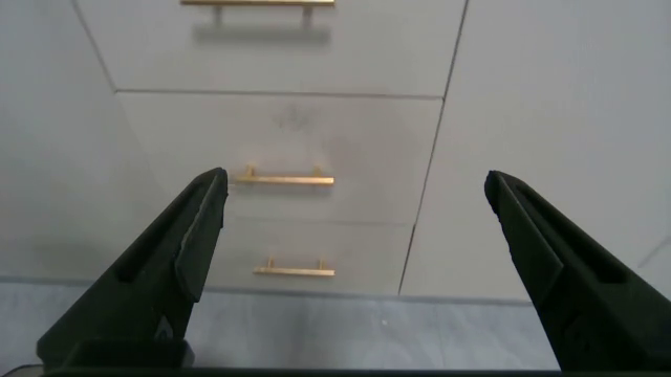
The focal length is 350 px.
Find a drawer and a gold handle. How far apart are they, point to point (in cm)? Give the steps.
Drawer: at (373, 47), depth ~ 40.2 cm
Gold handle: at (268, 270), depth ~ 69.4 cm
Difference across the image ~ 37.4 cm
Depth difference = 69.4 - 40.2 = 29.2 cm
Total distance = sqrt(difference across the image**2 + depth difference**2) = sqrt(37.4**2 + 29.2**2) = 47.4 cm
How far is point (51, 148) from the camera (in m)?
0.517
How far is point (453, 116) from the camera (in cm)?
46.9
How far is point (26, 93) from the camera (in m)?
0.451
